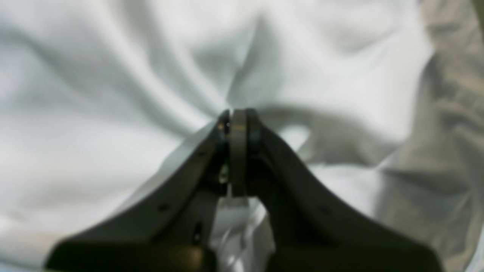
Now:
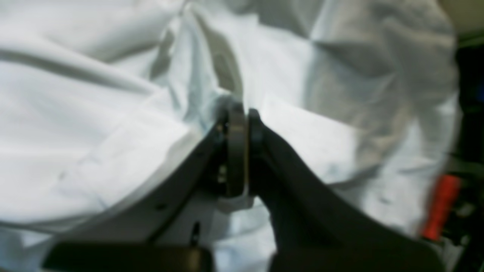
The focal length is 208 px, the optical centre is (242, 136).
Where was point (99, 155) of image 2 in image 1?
out of view
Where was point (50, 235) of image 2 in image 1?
out of view
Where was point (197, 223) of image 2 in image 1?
on the gripper
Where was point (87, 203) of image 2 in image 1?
out of view
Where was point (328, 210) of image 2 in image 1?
on the gripper
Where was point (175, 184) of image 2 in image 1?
on the gripper
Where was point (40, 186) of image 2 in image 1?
out of view
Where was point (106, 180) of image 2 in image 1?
out of view
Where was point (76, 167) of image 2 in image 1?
out of view
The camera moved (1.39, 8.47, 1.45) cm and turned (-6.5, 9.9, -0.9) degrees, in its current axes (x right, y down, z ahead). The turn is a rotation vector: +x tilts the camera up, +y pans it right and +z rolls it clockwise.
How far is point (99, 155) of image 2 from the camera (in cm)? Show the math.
In image 1: out of view, so can't triangulate
Depth ≈ 11.1 cm
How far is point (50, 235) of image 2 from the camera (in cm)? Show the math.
In image 1: out of view, so can't triangulate
Depth ≈ 10.4 cm
